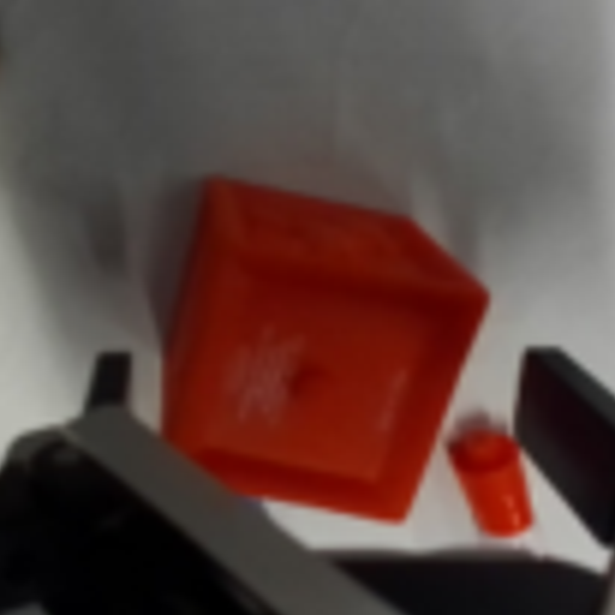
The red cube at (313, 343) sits 13.9 cm from the camera.
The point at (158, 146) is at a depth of 16.8 cm.
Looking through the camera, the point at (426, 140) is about 17.8 cm away.
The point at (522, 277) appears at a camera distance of 19.4 cm.
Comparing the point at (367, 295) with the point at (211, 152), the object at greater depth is the point at (211, 152).
